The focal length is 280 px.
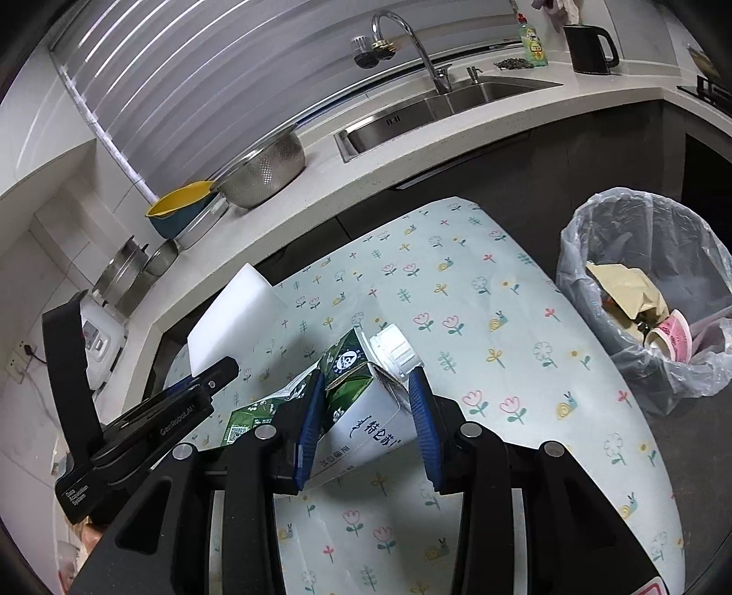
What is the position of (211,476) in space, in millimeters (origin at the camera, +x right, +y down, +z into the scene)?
(-42, 46, 59)

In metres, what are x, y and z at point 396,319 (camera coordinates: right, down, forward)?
(0.030, 0.012, 0.289)

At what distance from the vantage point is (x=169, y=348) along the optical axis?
0.566m

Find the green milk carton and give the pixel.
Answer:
[360,398]

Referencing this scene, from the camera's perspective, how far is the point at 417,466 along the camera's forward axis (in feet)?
0.618

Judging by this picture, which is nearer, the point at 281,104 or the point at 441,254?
the point at 441,254

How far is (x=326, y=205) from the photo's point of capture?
443mm

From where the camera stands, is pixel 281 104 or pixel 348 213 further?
pixel 281 104

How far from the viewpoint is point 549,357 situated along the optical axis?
0.188m

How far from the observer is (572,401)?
15.8 cm

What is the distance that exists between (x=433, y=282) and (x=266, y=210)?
42.3 cm

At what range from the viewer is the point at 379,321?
30.0 cm

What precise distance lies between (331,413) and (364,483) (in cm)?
13.2

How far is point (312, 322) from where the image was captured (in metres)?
0.354

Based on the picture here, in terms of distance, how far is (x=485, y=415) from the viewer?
0.188 meters

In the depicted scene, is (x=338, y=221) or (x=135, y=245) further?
(x=135, y=245)

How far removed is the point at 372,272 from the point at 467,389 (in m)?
0.200

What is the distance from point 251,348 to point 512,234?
1.855 ft
